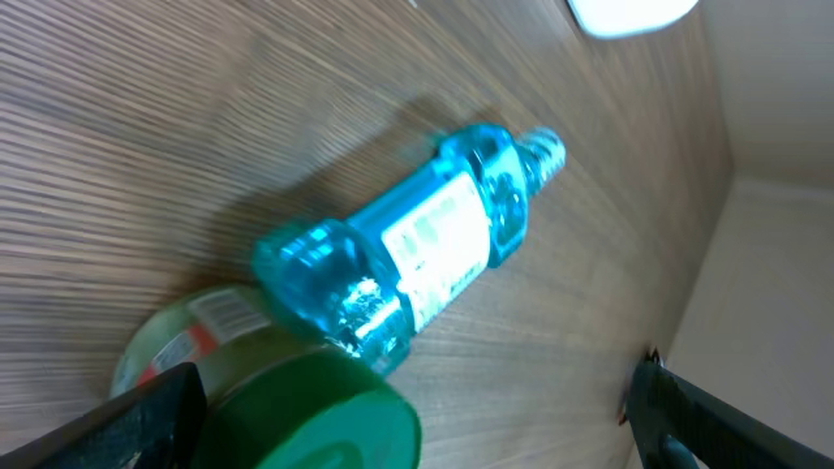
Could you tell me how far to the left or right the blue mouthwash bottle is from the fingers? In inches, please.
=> Left by 0.8 in
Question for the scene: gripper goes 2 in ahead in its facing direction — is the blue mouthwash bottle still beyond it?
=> Yes
